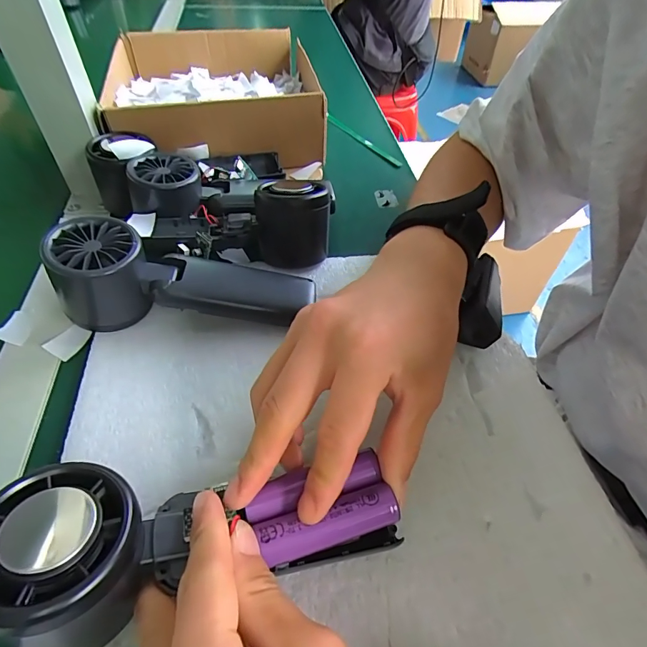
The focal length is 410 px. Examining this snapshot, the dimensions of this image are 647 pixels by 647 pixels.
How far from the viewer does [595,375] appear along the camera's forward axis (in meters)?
0.291

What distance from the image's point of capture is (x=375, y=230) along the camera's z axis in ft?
1.242

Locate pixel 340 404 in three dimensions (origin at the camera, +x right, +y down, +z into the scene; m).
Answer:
(0.007, 0.033, 0.165)

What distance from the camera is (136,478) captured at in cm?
21.3

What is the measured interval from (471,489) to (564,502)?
4.7 cm

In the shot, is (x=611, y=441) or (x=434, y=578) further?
(x=611, y=441)

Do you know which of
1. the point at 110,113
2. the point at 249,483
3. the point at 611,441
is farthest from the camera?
the point at 110,113

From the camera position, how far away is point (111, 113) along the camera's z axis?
0.347 metres

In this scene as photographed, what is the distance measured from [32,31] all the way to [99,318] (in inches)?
8.40

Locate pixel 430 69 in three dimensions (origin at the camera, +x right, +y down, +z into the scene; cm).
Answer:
(35.1, -83.5, 134.8)

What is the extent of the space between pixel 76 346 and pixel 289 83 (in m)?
0.387

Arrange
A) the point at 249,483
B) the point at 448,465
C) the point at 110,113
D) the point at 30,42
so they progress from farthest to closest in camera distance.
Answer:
the point at 110,113
the point at 30,42
the point at 448,465
the point at 249,483

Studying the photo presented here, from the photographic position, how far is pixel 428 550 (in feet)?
0.647

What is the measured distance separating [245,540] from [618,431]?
220 millimetres

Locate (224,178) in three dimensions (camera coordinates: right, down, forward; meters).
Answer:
(-0.087, -0.127, 0.360)

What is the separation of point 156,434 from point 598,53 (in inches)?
12.59

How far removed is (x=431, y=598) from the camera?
0.185m

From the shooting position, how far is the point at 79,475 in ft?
0.533

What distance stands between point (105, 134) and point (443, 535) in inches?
15.45

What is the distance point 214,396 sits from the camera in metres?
0.246

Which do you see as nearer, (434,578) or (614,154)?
(434,578)

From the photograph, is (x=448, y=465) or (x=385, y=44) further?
(x=385, y=44)

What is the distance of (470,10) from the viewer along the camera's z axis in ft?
5.006
